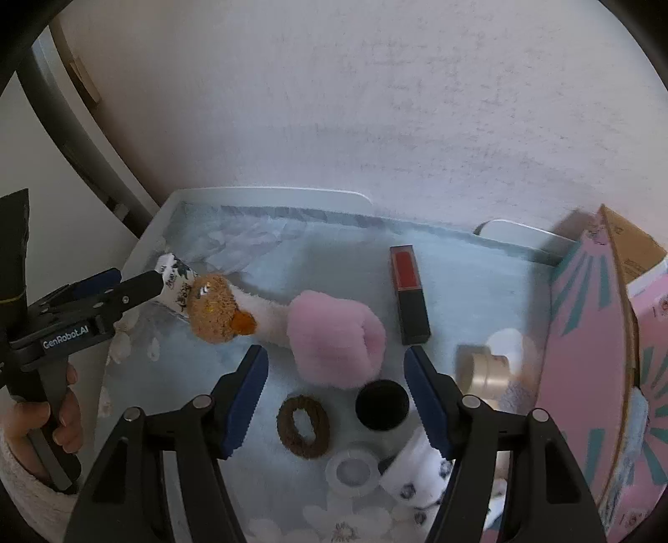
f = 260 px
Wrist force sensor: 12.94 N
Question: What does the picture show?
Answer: A gripper is held over a pale blue-lined tray of small items, including a fluffy pink object, a brown ring and a black and red box, with a hand holding another gripper at the left.

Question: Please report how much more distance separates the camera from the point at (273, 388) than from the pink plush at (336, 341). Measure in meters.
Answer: ~0.055 m.

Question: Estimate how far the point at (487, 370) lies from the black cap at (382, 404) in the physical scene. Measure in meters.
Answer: ~0.081 m.

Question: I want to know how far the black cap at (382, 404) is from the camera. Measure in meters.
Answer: ~0.158 m.

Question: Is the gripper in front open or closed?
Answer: Open

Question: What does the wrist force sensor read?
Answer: 12.94 N

